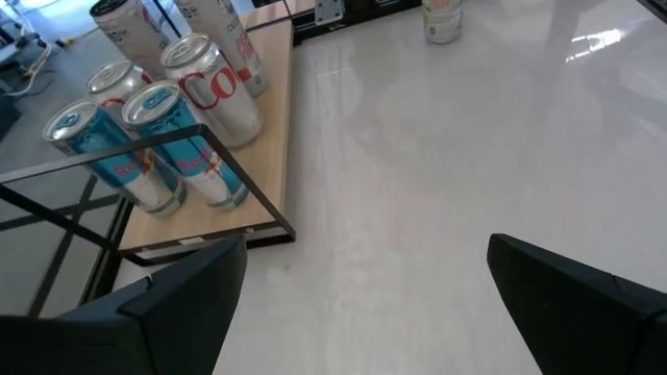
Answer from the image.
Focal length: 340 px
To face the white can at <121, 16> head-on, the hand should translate 10.0 inches left and 4.4 inches up.
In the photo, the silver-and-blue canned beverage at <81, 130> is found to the left of the gripper.
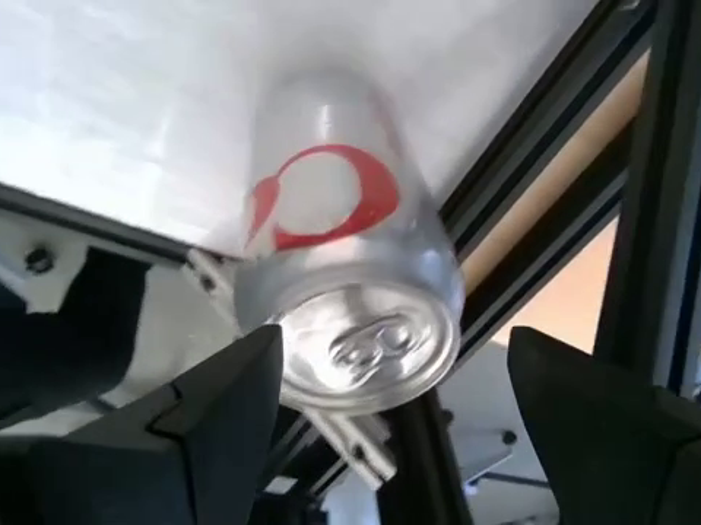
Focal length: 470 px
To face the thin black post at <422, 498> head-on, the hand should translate 0.6 inches right and 3.5 inches down.
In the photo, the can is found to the left of the gripper.
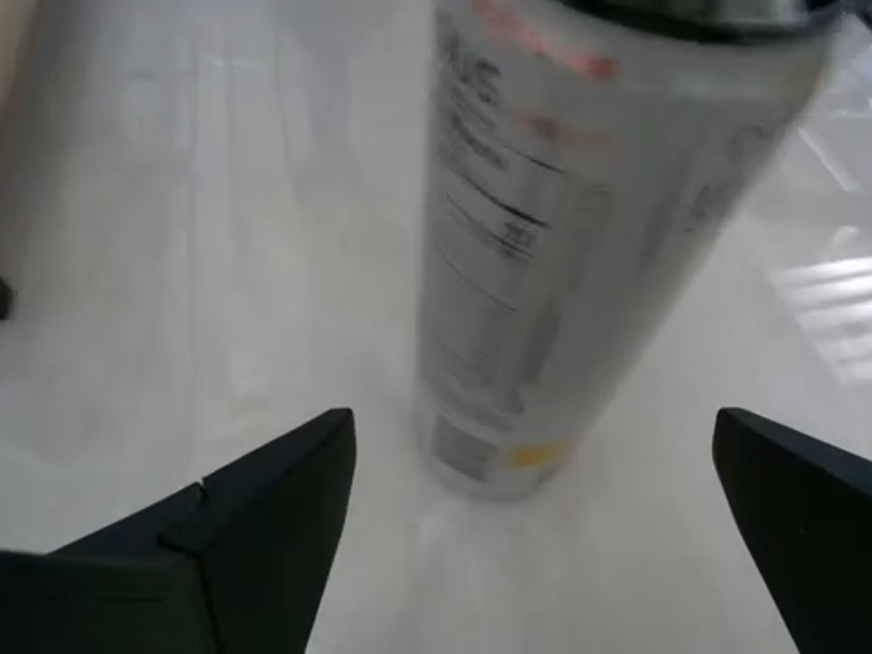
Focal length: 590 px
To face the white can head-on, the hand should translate 0.3 inches right and 2.2 inches up.
